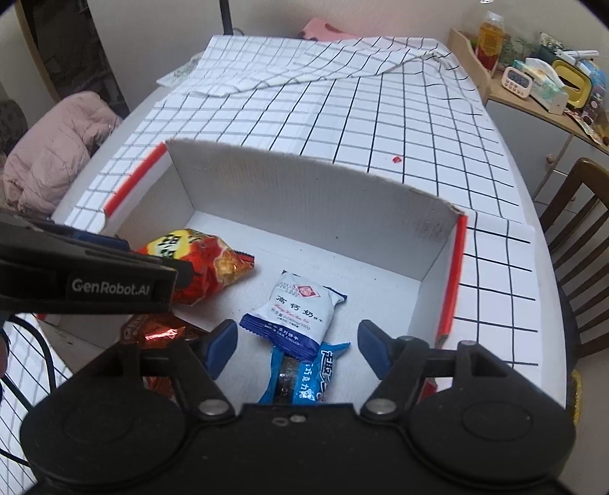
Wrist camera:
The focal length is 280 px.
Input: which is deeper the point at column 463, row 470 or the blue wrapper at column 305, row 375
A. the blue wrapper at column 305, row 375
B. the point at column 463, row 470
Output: A
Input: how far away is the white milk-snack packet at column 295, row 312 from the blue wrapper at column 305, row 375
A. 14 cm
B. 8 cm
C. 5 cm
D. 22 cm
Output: C
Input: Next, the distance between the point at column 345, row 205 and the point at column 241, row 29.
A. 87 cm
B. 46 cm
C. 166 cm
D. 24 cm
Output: A
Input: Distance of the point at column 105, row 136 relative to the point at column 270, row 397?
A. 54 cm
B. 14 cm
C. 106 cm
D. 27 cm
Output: C
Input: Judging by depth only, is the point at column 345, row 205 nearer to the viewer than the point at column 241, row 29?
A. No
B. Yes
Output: B
